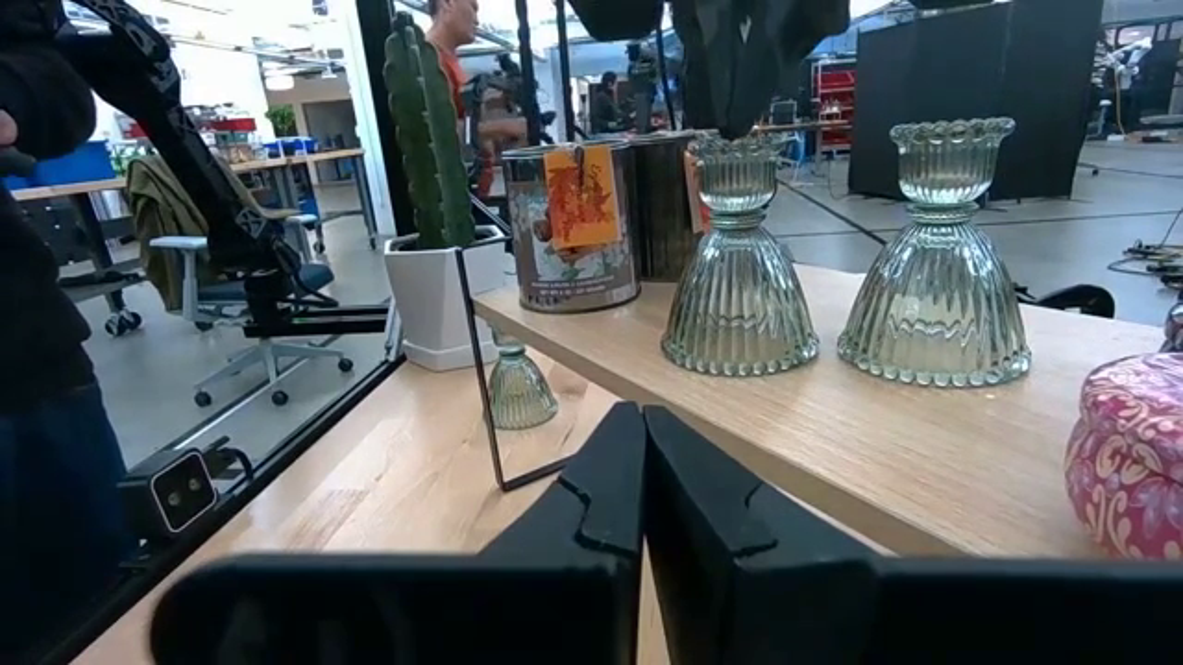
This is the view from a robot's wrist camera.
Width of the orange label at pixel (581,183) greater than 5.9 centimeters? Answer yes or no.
no

